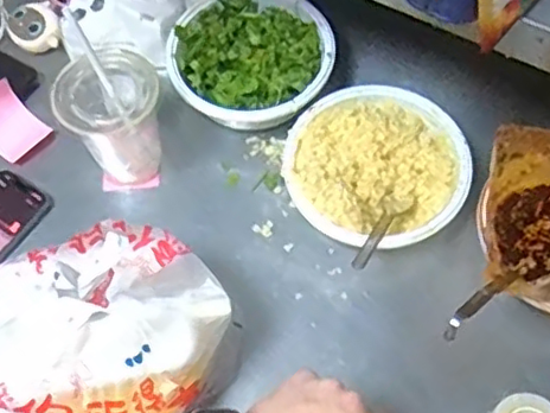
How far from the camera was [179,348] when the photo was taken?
1.823 feet

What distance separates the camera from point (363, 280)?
69.2cm

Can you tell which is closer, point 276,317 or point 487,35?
point 487,35

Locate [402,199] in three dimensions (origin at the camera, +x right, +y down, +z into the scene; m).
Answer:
(0.125, -0.006, 0.712)

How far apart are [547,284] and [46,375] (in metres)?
0.375

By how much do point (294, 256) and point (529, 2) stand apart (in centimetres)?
31.2

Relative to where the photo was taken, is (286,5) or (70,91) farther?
(286,5)

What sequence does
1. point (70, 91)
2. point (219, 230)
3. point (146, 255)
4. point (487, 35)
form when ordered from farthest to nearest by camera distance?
point (219, 230) → point (70, 91) → point (146, 255) → point (487, 35)

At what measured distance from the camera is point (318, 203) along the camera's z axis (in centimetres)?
66.2

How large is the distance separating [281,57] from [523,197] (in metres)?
0.281

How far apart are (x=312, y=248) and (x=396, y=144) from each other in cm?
13.1

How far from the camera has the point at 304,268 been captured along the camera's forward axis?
2.280ft

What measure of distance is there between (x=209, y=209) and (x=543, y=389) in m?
0.356

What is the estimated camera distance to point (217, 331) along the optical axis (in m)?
0.569

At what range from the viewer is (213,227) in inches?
28.63

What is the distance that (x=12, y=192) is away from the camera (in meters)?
0.733

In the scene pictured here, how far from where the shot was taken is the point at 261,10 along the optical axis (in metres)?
0.789

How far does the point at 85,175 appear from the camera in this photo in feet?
2.490

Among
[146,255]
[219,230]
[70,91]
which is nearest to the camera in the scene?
[146,255]

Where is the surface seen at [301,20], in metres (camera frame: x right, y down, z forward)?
(0.029, -0.200, 0.779)

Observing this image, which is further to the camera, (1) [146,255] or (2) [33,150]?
(2) [33,150]

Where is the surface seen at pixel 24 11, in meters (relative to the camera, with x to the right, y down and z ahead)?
(-0.289, -0.225, 0.825)
